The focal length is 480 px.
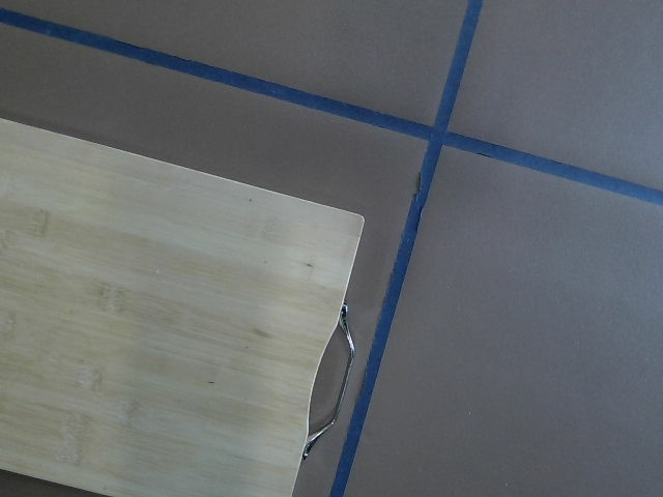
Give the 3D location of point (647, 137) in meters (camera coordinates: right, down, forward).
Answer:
(0.236, -0.082, 0.358)

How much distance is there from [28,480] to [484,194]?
0.397 m

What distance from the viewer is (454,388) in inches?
14.22

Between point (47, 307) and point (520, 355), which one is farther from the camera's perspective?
point (520, 355)

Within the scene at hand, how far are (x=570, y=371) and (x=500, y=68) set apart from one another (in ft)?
0.765

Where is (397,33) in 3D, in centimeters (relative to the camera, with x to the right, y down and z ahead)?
(4.7, -15.6, 35.0)

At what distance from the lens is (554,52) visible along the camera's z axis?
354 millimetres

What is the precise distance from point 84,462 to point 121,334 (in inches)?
3.82

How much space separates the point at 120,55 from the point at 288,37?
122mm

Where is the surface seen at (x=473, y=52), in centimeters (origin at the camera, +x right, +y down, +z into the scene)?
(10.4, -14.3, 35.2)

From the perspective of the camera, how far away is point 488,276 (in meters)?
0.359

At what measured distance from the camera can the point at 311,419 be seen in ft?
1.170

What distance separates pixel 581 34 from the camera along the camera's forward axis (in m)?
0.354

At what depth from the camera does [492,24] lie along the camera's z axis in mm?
352

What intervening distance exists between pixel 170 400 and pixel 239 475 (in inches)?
2.94

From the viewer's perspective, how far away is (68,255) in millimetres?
336

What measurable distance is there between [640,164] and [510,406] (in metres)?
0.207

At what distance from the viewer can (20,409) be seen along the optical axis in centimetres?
34.1

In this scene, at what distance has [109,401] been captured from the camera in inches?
13.45

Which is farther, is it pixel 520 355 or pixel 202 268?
pixel 520 355
